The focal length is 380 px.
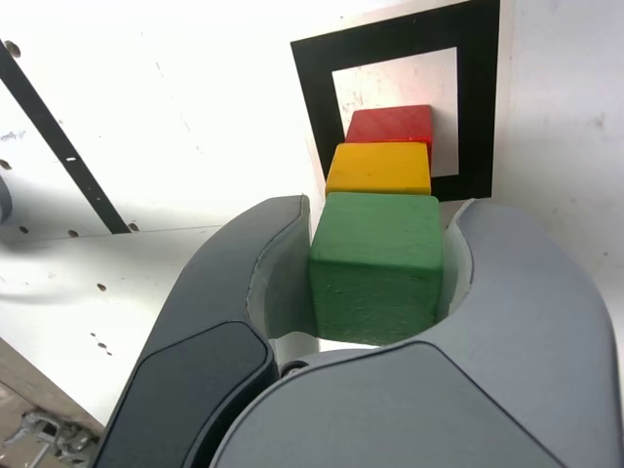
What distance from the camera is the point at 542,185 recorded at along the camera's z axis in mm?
215

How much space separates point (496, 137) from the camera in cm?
20.3

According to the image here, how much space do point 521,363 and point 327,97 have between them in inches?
7.02

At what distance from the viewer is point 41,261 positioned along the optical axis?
1.179ft

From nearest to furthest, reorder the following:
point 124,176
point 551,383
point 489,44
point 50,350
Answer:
point 551,383 → point 489,44 → point 124,176 → point 50,350

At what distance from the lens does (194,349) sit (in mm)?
71

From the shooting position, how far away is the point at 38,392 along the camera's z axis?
254.5 cm

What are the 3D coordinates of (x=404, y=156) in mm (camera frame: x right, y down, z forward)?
(40, -33, 160)

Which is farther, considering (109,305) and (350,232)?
(109,305)

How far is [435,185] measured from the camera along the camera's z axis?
0.228 metres

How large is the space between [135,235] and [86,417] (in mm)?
3047

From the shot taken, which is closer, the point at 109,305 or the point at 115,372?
the point at 109,305

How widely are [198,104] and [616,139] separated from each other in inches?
8.91

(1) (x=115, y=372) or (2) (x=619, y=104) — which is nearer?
(2) (x=619, y=104)

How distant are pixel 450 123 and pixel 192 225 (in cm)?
19.3

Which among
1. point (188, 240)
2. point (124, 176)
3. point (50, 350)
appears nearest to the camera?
point (124, 176)

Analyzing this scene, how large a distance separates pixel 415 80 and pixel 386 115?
0.073 ft

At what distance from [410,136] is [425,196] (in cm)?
5.6

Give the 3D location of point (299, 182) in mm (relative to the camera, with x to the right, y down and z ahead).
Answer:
(-6, -33, 246)

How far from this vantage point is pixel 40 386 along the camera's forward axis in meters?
2.487

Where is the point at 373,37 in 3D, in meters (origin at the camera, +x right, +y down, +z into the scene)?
(0.032, -0.096, 0.184)

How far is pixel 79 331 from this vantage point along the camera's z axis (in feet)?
1.416

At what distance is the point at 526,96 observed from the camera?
18.7 cm
